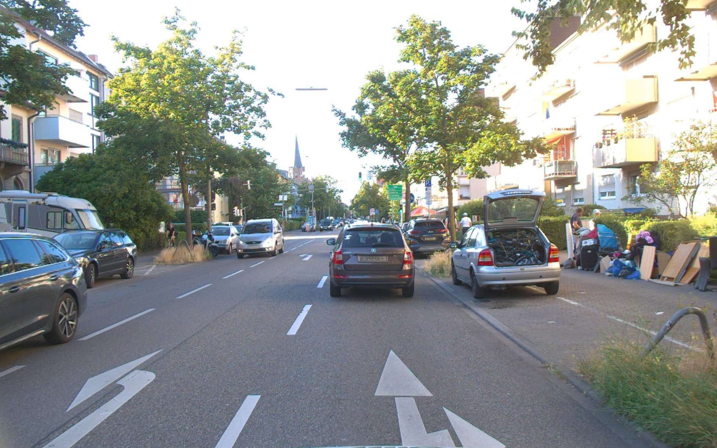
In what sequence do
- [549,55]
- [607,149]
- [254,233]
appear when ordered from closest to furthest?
[549,55], [254,233], [607,149]

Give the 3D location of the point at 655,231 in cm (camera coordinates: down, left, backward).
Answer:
(17, -705, -1437)

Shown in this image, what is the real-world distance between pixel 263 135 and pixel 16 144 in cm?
1255

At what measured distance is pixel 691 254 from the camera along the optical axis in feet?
41.2

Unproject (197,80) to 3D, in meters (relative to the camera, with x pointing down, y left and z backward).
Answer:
(-5.30, 6.24, -23.71)

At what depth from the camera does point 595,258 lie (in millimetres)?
16373

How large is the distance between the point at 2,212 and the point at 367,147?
1881 cm

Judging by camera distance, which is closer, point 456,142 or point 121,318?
point 121,318

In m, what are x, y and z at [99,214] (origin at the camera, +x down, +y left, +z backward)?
(-0.41, 11.76, -27.82)

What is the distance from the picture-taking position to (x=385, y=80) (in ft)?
58.6

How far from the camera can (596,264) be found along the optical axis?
16282mm

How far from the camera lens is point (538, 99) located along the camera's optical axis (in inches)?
1711

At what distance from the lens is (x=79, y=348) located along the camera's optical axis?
25.8 ft

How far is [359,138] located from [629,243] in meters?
21.6

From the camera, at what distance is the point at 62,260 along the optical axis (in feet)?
27.7

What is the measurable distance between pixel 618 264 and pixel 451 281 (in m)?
3.98

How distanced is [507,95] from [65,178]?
38286 millimetres

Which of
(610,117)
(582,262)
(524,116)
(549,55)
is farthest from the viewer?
(524,116)

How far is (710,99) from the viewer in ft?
72.6

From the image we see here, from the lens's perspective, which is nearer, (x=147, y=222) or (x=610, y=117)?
(x=147, y=222)

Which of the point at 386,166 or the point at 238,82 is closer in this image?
the point at 238,82

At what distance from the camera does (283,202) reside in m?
78.3

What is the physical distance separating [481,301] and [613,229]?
22.8 ft
